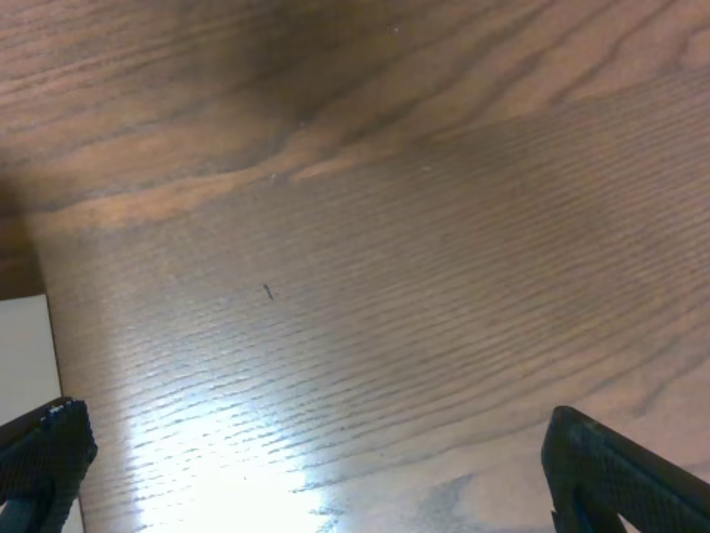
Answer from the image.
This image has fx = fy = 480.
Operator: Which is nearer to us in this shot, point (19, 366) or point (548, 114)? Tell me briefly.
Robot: Point (19, 366), it seems.
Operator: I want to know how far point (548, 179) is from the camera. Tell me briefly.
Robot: 269 mm from the camera.
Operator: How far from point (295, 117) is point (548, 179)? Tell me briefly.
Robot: Just about 140 mm.
